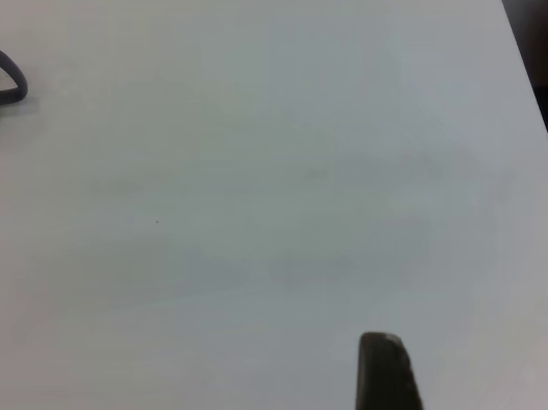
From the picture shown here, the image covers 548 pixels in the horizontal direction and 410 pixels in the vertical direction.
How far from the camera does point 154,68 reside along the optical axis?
60.6cm

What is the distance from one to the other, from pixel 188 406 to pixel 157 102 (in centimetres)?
27.8

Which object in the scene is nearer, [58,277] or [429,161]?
[58,277]

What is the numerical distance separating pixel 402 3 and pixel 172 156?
0.28 meters

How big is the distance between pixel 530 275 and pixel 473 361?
87 millimetres

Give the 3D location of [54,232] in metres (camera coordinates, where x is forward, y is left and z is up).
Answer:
(0.522, 0.181, -0.023)

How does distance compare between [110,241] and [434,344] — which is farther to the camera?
[110,241]

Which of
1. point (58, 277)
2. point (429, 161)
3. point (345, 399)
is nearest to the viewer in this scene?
point (345, 399)

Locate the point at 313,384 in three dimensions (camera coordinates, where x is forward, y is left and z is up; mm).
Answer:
(461, -28, -130)

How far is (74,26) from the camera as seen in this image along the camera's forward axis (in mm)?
633

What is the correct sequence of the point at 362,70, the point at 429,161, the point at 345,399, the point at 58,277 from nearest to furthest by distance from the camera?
the point at 345,399, the point at 58,277, the point at 429,161, the point at 362,70

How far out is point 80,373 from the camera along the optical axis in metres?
0.47

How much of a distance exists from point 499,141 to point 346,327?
22.2cm

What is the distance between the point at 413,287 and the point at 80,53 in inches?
15.08

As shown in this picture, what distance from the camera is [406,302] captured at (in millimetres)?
491

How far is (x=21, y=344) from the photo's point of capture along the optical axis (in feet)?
1.56

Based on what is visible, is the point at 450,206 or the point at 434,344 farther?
the point at 450,206

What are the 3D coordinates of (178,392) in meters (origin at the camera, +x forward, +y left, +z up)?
(0.458, 0.069, -0.136)

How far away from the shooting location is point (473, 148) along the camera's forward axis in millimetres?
559

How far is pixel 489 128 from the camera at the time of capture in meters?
0.57

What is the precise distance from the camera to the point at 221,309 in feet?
1.60

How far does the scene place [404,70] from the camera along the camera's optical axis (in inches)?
23.72

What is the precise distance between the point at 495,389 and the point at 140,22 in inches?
18.28
